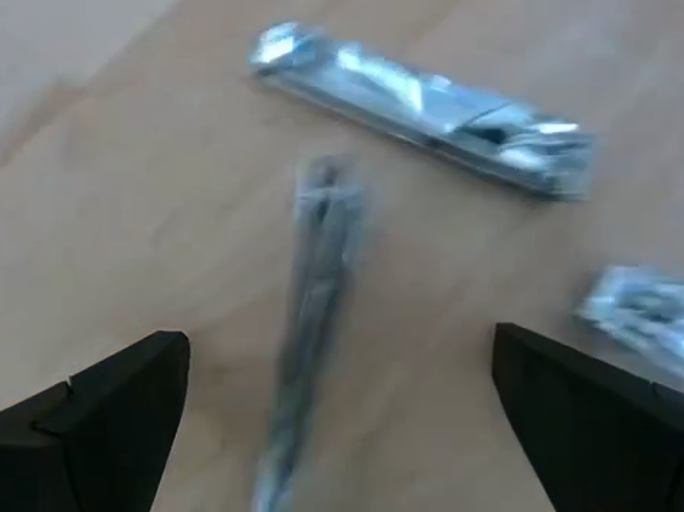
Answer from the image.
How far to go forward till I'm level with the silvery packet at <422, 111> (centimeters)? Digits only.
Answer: 1.2
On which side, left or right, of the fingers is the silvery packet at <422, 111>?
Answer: right
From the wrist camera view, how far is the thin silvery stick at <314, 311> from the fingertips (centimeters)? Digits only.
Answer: 0.9
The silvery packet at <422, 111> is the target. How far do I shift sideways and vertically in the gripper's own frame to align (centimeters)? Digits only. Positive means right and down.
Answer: [1.8, -5.1]
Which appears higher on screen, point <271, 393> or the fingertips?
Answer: the fingertips
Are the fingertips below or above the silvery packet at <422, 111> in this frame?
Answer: below
